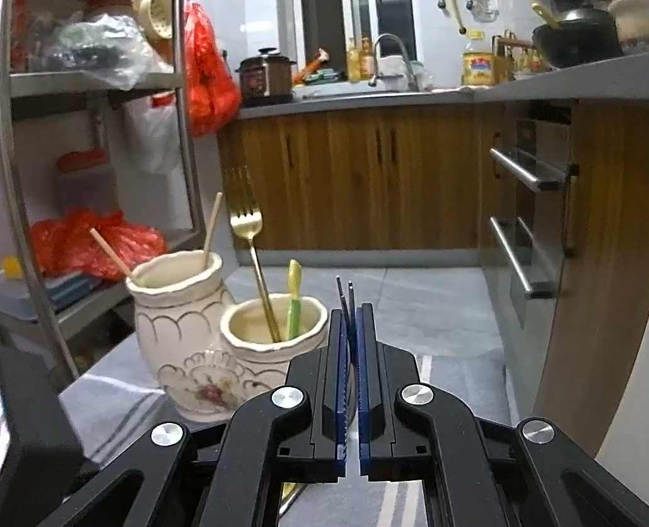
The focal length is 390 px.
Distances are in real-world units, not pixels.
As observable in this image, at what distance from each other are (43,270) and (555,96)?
97.1cm

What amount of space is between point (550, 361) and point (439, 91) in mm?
1211

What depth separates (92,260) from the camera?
69.2 cm

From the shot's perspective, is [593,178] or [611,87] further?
[593,178]

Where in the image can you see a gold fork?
(251, 249)

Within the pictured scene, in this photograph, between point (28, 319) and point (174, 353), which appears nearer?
point (174, 353)

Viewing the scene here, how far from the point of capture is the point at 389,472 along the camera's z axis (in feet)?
0.238

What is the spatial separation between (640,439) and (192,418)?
0.334m

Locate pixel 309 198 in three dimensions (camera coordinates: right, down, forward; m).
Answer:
(-0.067, -0.295, 1.751)

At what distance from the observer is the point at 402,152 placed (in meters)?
1.570

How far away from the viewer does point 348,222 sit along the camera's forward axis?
1.755 m

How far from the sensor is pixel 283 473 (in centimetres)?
7.4

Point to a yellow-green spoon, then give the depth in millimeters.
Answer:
[294,300], 309 millimeters

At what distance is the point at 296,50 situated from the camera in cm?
212.4

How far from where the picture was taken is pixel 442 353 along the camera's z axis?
117.2 centimetres

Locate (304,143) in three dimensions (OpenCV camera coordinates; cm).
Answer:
(-9.3, -52.6, 165.4)

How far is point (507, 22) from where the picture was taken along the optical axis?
1564mm

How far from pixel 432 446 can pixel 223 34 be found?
2.103m

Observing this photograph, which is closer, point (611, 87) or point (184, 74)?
point (611, 87)
